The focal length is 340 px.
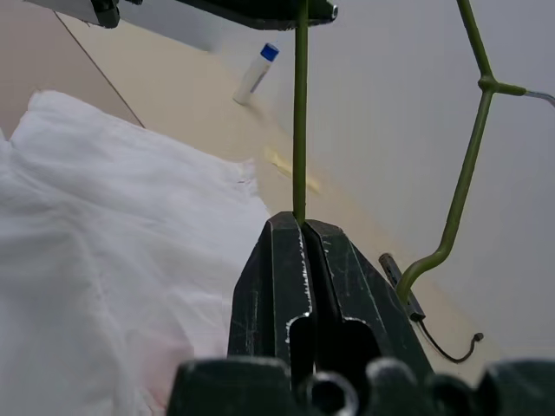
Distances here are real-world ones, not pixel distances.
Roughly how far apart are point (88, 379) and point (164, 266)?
9.6cm

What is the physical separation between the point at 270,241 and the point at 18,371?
0.18 metres

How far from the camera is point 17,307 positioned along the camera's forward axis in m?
0.19

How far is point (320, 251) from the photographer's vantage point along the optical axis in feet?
0.24

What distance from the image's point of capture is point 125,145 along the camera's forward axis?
0.37 meters

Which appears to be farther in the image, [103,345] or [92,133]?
[92,133]

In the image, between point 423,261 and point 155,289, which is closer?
point 423,261

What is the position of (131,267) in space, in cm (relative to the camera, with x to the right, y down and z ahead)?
(-10.2, 4.3, 24.4)

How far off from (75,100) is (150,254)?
0.23 metres

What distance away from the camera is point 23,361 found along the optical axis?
0.571 ft

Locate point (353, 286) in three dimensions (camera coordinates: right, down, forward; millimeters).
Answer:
(15, 15, 65)

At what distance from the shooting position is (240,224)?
37.7 centimetres

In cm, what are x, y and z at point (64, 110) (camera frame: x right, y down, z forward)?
(-21.9, -10.2, 35.6)

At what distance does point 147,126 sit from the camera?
0.43 metres

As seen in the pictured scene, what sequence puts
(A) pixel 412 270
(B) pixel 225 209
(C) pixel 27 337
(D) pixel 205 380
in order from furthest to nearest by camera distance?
(B) pixel 225 209 → (C) pixel 27 337 → (A) pixel 412 270 → (D) pixel 205 380

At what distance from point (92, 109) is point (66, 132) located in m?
0.07

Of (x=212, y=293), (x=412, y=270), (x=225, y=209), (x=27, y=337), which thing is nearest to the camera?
(x=412, y=270)

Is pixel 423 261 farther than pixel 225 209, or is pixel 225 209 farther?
pixel 225 209

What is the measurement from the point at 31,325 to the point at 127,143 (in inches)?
9.13

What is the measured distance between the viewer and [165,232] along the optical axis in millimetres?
299

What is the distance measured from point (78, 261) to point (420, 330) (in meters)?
0.44

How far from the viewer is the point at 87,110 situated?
1.244ft

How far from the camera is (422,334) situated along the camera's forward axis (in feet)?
1.55
